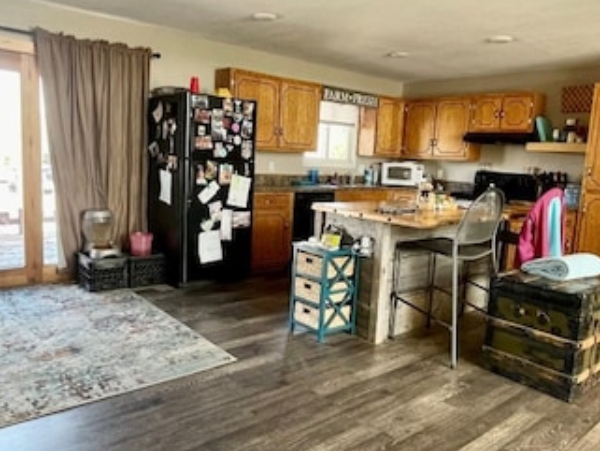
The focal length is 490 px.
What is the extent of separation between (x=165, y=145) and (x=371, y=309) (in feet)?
7.97

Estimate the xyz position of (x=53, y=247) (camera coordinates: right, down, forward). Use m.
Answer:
(-2.24, 0.20, 4.47)

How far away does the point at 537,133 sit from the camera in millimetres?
5290

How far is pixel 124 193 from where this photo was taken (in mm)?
4636

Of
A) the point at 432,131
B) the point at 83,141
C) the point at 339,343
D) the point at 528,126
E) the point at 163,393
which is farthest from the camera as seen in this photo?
the point at 432,131

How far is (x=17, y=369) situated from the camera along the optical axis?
9.09 feet

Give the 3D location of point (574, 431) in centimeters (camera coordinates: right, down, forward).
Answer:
(136, 101, 236)

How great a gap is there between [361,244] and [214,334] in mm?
1206

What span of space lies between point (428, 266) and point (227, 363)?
1708 mm

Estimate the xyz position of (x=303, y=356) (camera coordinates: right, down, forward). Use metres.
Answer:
(0.03, 0.83, 3.07)

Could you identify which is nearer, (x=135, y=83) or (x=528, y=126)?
(x=135, y=83)

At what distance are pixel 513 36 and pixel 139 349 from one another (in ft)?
12.6

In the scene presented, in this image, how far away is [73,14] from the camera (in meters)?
4.18

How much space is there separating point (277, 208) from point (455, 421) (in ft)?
10.5

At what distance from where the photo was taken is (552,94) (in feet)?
17.9

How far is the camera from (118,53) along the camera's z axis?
4349 mm

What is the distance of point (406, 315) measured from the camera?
356 cm

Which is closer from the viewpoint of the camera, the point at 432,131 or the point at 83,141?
the point at 83,141

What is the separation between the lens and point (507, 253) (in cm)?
531

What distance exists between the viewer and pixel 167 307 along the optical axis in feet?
12.9

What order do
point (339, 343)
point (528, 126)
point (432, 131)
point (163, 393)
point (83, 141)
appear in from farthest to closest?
point (432, 131), point (528, 126), point (83, 141), point (339, 343), point (163, 393)

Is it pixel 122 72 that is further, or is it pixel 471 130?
pixel 471 130

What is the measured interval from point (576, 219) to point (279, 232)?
3012 mm
